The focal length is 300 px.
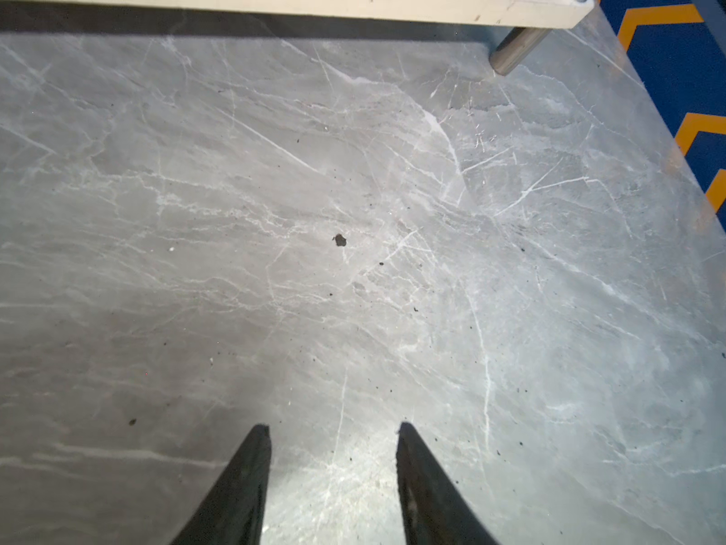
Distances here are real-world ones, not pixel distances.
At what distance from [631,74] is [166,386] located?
0.581 m

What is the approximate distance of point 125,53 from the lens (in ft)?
0.485

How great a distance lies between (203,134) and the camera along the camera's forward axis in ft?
0.512

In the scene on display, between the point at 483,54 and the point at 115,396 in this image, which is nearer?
the point at 115,396

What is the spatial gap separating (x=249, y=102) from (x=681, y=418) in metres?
0.394

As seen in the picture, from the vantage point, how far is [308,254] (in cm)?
16.6

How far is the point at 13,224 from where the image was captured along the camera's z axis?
0.112 meters

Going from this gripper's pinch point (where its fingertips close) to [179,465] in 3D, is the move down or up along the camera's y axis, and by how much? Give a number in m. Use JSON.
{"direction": "down", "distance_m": 0.025}

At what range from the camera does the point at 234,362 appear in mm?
138

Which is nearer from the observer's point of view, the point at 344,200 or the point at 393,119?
the point at 344,200

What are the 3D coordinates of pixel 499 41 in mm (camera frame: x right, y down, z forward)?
(129, -207, 303)

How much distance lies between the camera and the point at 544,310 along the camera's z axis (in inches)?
9.35

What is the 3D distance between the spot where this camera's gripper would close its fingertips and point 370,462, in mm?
73

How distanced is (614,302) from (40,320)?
37.4cm

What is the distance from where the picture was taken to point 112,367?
0.383 ft

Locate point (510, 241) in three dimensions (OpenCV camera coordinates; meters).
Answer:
(0.108, -0.022, 0.240)

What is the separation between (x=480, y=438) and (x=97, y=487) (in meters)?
0.186

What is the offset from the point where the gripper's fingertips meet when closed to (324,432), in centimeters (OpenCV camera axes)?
(-0.9, 2.3, 5.4)

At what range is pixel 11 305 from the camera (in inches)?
4.19

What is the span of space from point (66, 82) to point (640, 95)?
0.571 meters

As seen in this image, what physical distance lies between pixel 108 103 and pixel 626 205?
427mm

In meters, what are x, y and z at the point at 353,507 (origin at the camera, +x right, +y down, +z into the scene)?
(-0.005, 0.104, 0.147)

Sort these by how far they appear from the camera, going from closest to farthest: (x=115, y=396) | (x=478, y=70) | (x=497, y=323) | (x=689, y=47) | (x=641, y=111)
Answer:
(x=115, y=396)
(x=497, y=323)
(x=478, y=70)
(x=641, y=111)
(x=689, y=47)

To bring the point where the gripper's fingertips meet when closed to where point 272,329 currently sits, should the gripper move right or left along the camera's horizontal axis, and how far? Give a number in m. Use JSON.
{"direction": "left", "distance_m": 0.036}

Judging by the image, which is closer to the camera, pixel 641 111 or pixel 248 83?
pixel 248 83

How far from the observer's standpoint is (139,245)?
0.429 feet

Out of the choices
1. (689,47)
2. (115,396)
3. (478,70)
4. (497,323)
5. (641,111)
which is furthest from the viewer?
(689,47)
